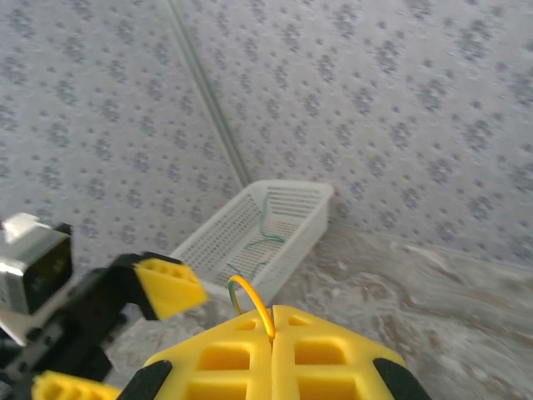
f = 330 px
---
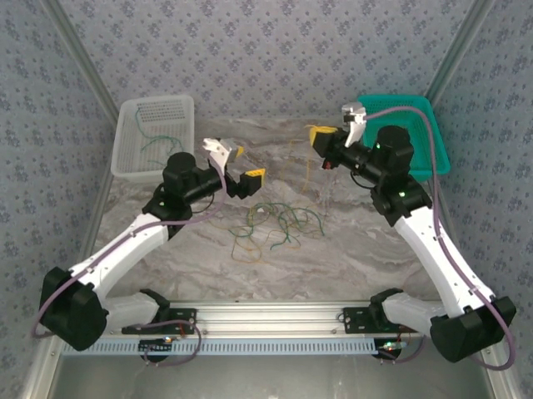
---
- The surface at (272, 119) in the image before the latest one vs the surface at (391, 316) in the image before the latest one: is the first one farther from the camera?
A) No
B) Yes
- B)
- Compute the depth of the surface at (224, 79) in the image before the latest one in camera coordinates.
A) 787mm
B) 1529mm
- A)
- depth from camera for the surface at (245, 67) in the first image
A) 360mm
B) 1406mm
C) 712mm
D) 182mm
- C)
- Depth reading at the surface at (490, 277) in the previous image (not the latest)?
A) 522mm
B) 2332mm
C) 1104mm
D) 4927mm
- A)
